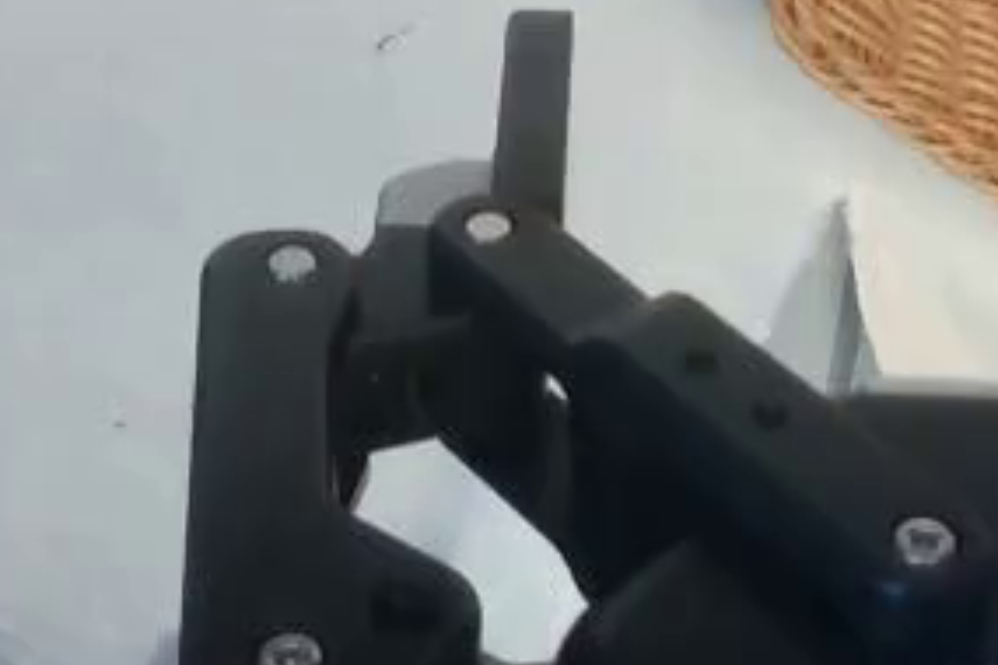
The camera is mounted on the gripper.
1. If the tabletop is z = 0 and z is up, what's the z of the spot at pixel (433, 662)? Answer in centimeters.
44.3
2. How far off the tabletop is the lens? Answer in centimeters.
52.7
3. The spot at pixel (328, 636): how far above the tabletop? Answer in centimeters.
44.2
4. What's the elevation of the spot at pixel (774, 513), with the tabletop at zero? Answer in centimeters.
43.6
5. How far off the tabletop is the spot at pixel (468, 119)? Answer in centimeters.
0.0
